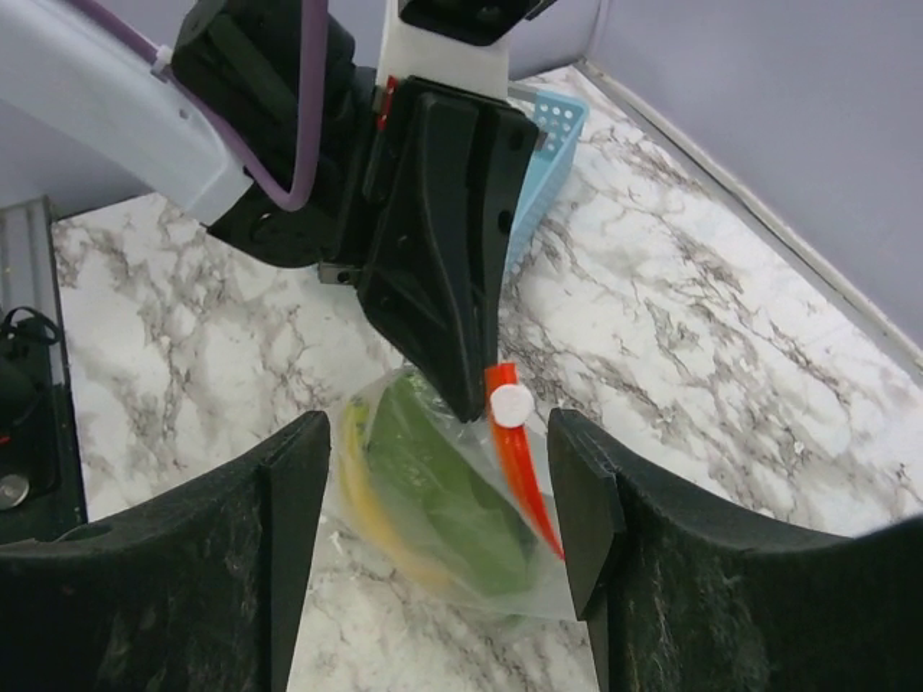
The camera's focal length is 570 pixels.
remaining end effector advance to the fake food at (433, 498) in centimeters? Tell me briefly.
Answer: Something like 2.7 centimetres.
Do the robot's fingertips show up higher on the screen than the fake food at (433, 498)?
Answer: Yes.
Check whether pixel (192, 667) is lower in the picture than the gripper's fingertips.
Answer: Yes.
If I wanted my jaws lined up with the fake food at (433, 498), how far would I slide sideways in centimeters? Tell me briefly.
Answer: 0.6 centimetres left, approximately.
